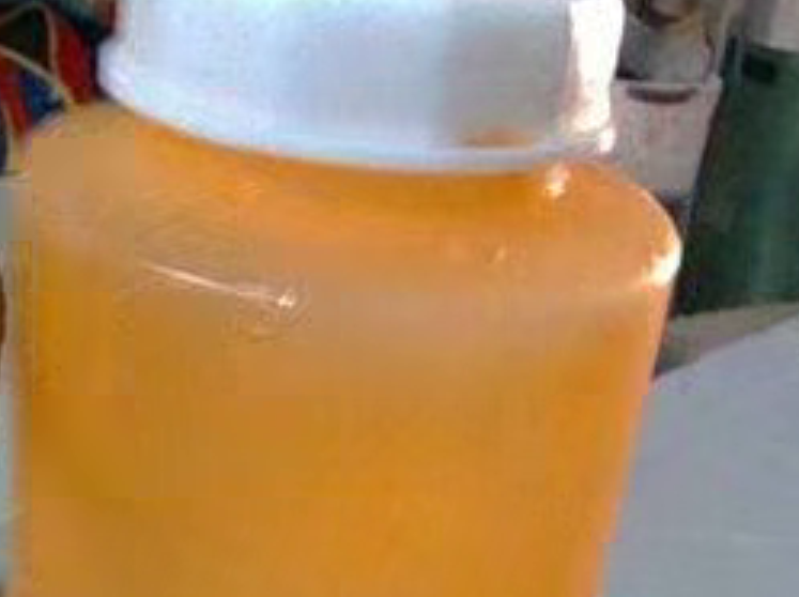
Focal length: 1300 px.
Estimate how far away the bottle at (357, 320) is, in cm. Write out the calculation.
True size ≈ 4.9 cm
Edge pixels: (19, 314), (663, 327)
Size in pixels = √((663 - 19)² + (327 - 314)²) = 644 px
Depth = focal length × true size / size in pixels = 1300 × 4.9 / 644 = 9.9 cm
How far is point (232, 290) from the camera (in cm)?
8.6
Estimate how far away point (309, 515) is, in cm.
9.1
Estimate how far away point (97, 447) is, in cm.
9.6
